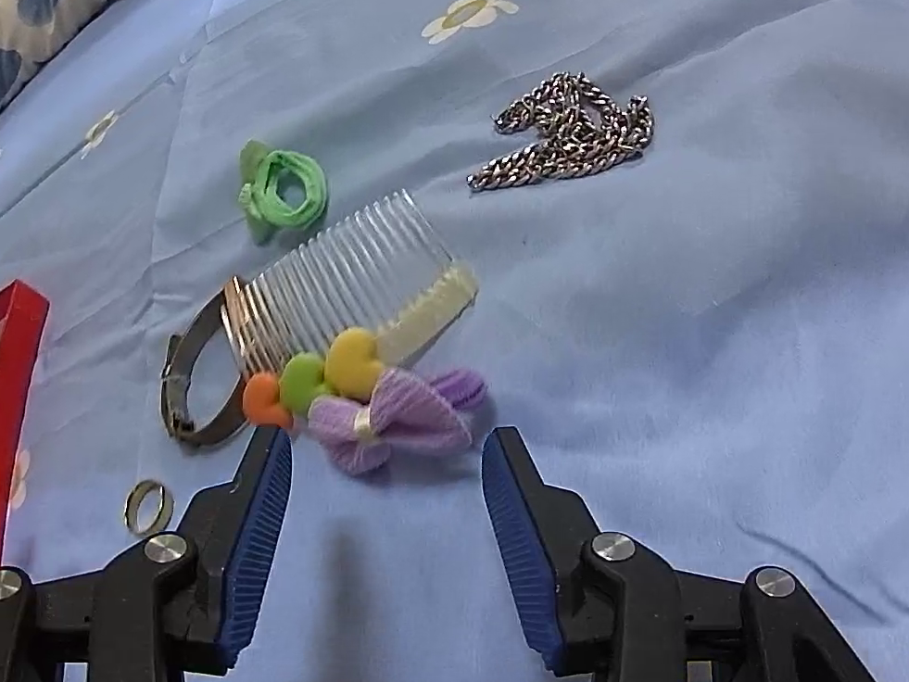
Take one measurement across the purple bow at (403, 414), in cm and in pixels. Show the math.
True size: about 4.7 cm
Edge pixels: (312, 435), (483, 396)
Size in the image = sqrt((483 - 312)^2 + (435 - 396)^2) = 175 px
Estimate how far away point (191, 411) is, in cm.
21.1
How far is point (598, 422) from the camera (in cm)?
13.2
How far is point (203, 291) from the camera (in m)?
0.245
